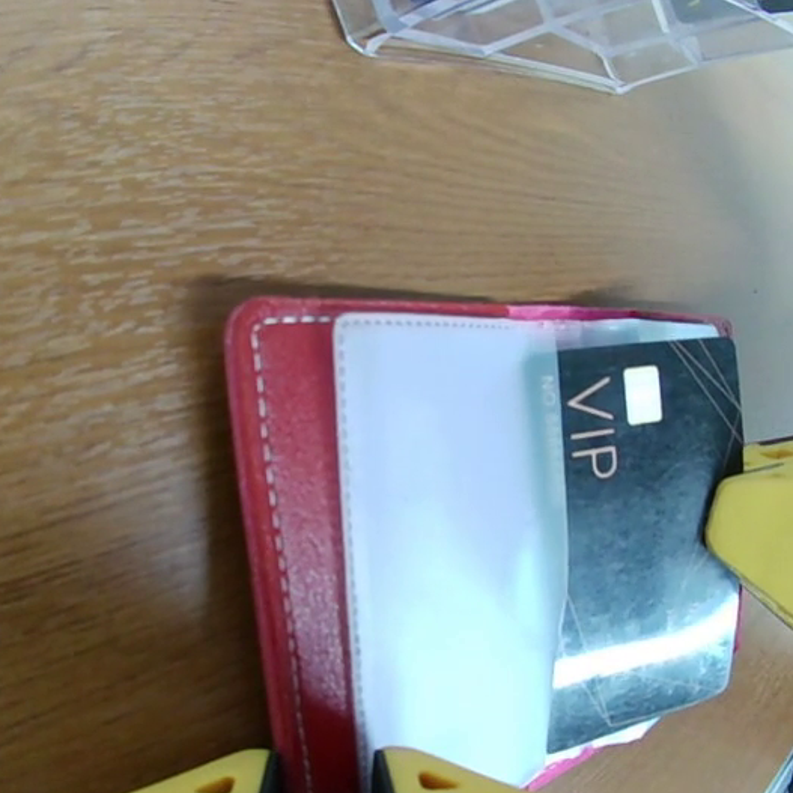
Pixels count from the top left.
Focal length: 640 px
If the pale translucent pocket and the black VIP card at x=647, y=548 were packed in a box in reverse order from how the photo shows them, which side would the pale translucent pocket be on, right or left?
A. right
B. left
A
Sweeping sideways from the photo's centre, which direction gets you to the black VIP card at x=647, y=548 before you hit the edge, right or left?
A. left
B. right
B
